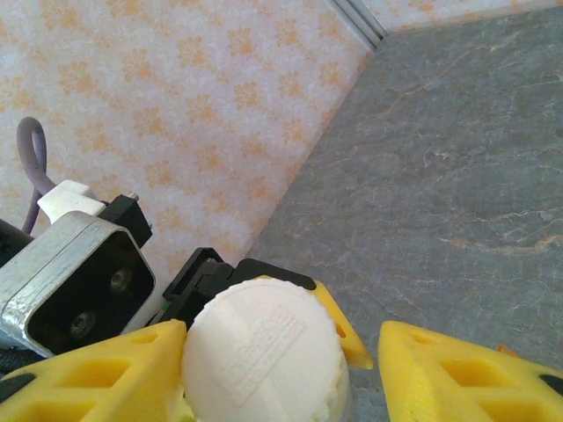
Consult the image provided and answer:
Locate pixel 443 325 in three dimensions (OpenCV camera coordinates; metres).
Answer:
(0.160, 0.118, 0.343)

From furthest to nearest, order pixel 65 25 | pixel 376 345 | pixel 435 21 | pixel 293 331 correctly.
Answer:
1. pixel 435 21
2. pixel 65 25
3. pixel 376 345
4. pixel 293 331

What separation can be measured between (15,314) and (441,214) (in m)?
0.403

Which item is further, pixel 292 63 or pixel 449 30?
pixel 292 63

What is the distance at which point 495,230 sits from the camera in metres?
0.347

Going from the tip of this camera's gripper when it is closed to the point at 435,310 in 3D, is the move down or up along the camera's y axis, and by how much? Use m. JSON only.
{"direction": "down", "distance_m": 0.072}

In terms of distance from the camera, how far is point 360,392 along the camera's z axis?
0.378 meters

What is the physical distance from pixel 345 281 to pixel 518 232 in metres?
0.215

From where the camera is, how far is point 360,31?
2.306ft

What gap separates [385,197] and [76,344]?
0.432 m

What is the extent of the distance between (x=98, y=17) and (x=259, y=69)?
0.900 ft

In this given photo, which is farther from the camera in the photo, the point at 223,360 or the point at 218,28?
the point at 218,28

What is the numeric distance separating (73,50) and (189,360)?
610 millimetres

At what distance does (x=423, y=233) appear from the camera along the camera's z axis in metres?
0.410

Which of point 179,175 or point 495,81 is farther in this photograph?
point 179,175

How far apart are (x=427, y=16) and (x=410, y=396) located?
673mm

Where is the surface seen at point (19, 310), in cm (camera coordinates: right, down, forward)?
(-7.6, 2.9, 9.7)

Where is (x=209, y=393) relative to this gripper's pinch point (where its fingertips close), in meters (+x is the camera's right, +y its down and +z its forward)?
(-0.018, 0.008, -0.014)

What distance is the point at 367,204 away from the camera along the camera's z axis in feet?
1.658

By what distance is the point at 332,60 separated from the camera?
2.330ft

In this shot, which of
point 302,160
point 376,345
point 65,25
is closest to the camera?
point 376,345

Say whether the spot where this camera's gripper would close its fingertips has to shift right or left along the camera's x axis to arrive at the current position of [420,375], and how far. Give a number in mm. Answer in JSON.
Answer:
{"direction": "right", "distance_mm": 26}

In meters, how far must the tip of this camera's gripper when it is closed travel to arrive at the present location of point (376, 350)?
0.335

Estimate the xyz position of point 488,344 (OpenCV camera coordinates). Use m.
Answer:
(0.183, 0.122, 0.306)

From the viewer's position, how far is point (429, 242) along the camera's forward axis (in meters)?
0.398

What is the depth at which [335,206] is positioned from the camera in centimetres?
55.7

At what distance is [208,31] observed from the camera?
0.599 meters
